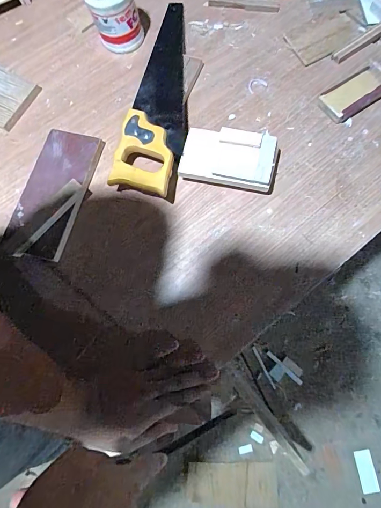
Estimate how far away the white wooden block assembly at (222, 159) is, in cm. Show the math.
Endpoints: (183, 148), (275, 165)
Actual size ~ 14.7 cm
Size in pixels = sqrt((275 - 183)**2 + (165 - 148)**2) = 94 px
Focal length ~ 350 px
Depth = focal length * actual size / size in pixels = 350 * 14.7 / 94 = 54.7 cm
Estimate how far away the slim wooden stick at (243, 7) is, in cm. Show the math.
Endpoints: (207, 2), (279, 10)
Actual size ~ 14.2 cm
Size in pixels = sqrt((279 - 207)**2 + (10 - 2)**2) = 72 px
Depth = focal length * actual size / size in pixels = 350 * 14.2 / 72 = 69.0 cm
